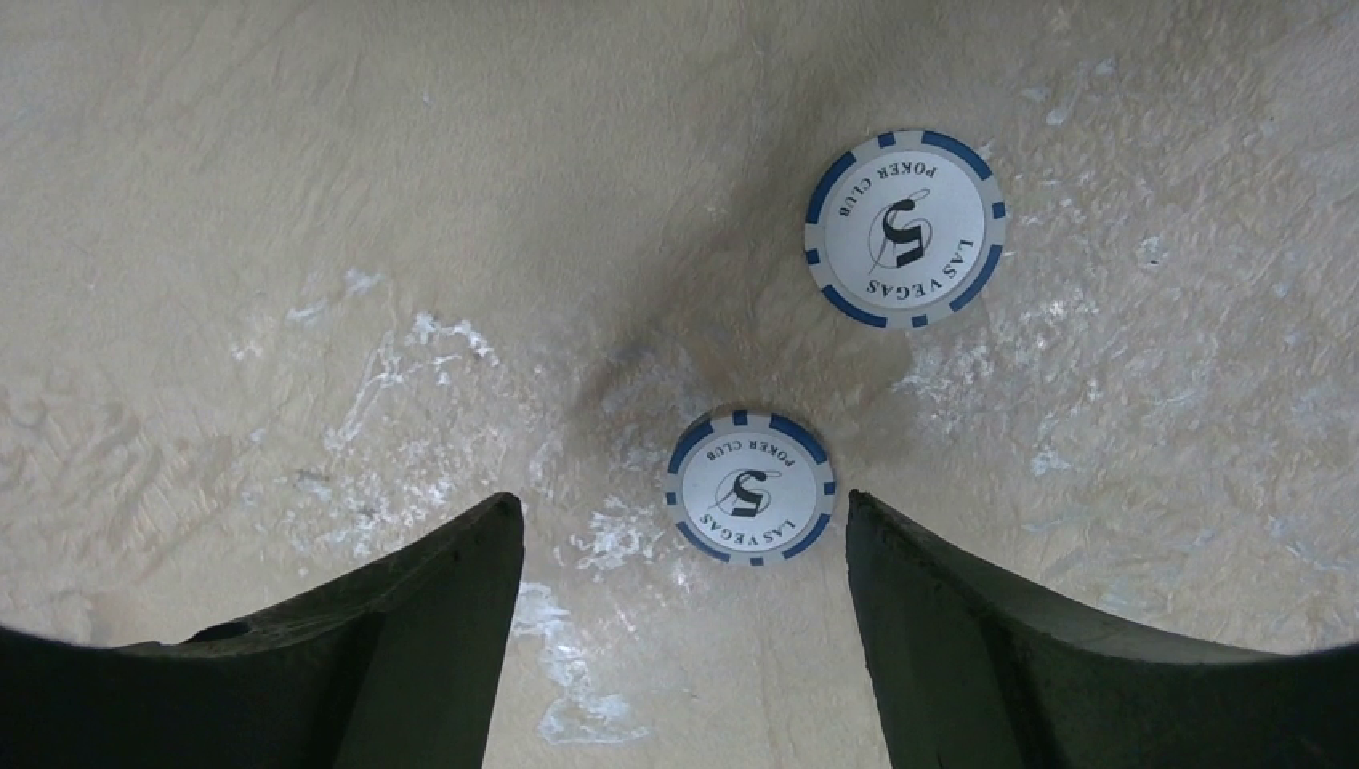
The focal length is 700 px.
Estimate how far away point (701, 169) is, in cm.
14.4
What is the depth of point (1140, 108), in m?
0.131
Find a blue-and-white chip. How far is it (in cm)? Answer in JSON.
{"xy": [903, 236], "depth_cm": 14.1}
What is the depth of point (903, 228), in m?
0.141
